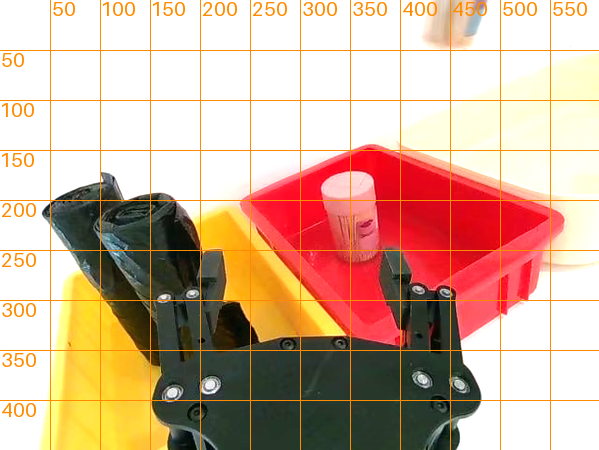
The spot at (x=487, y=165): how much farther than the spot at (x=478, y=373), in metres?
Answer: 0.246 m.
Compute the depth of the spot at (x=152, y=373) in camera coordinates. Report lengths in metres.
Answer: 0.323 m.
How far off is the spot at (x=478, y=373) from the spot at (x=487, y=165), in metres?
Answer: 0.340 m.
